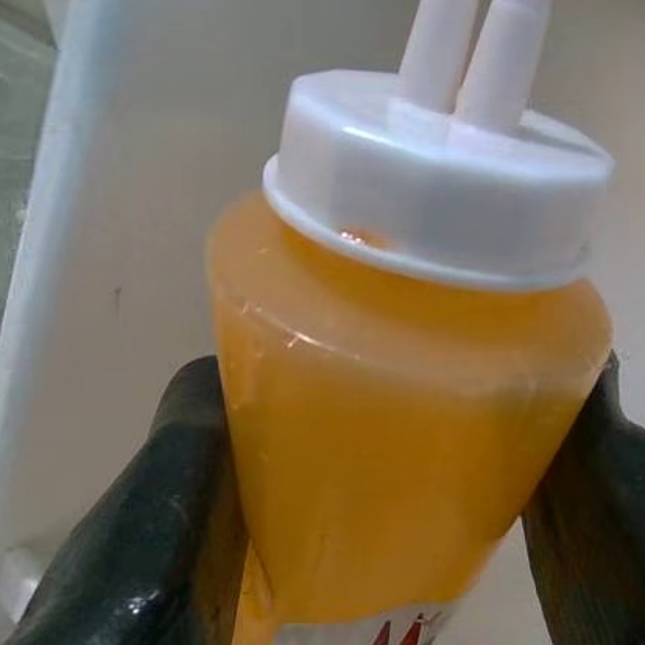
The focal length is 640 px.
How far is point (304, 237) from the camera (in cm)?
6.1
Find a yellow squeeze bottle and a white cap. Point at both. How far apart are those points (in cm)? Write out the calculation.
Yellow squeeze bottle: pixel (415, 327), depth ≈ 5.8 cm
White cap: pixel (421, 172), depth ≈ 5.4 cm
Gap across the image ≈ 1.3 cm
Depth gap = 5.8 - 5.4 = 0.4 cm
Distance = √(gap across the image² + depth gap²) = √(1.3² + 0.4²) = 1.4 cm
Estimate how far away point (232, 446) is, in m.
0.07
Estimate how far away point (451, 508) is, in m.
0.07
